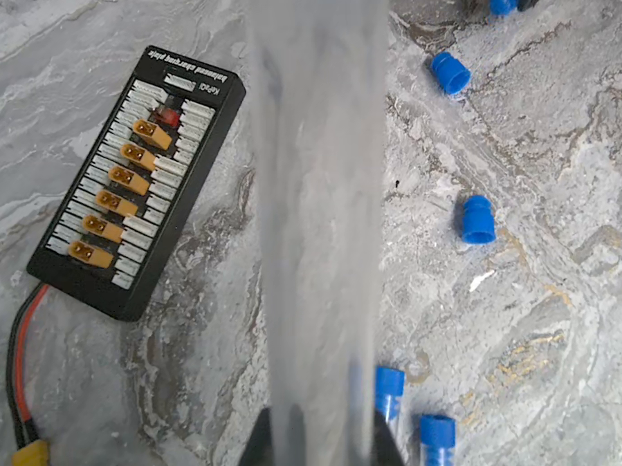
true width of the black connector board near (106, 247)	2.7 in
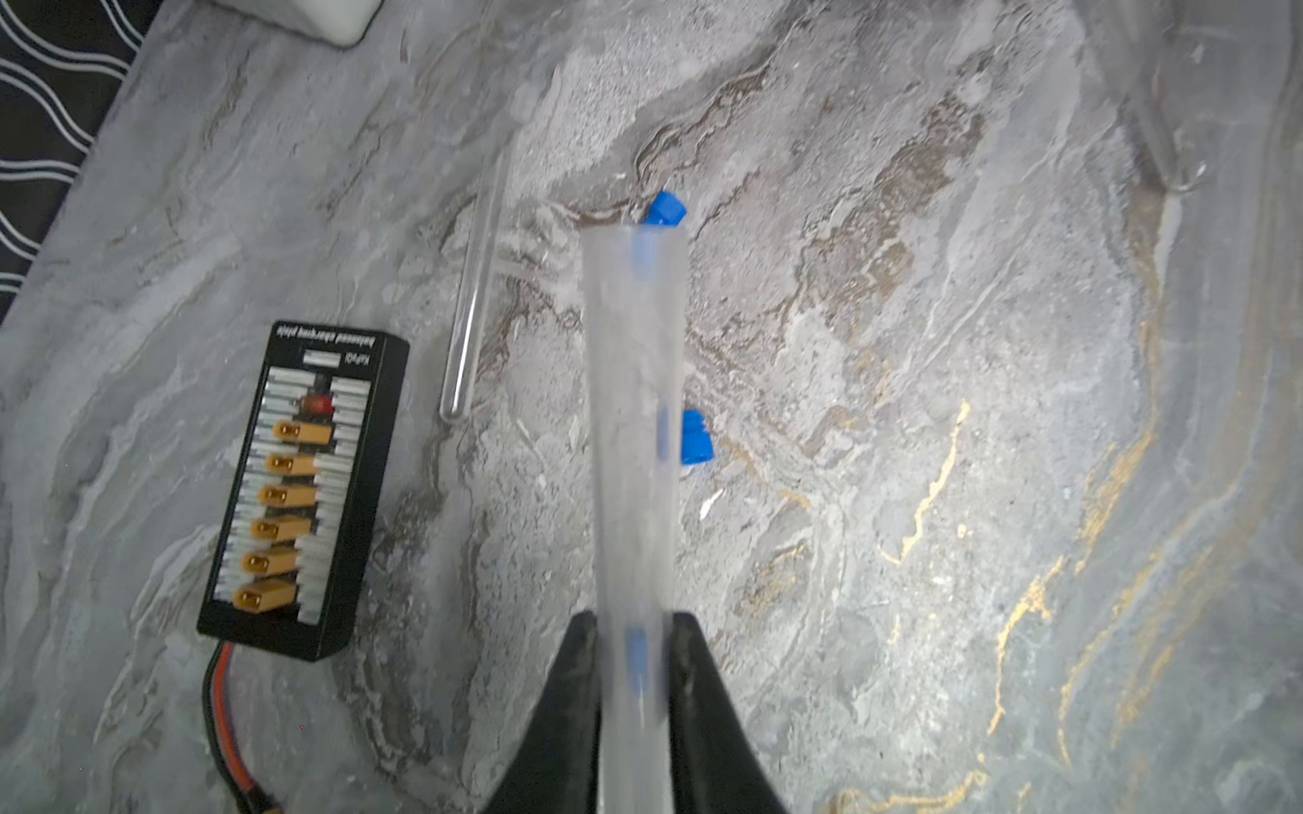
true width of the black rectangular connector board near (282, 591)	2.7 in
